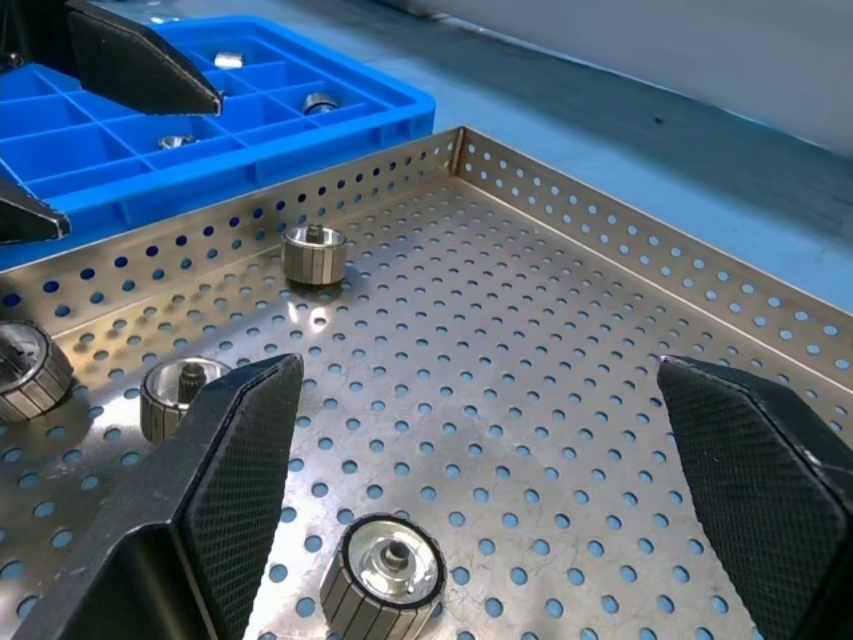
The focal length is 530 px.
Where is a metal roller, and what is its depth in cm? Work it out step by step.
Location: (387, 576)
Edges: (332, 564), (437, 603)
Span in pixels = √((437 - 332)² + (603 - 564)²) = 112 px
Real span ≈ 3.4 cm
Depth = focal length · real span / span in pixels = 530 · 3.4 / 112 = 16.1 cm
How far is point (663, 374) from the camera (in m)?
0.10
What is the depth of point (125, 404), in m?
0.22
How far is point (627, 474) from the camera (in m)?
0.23
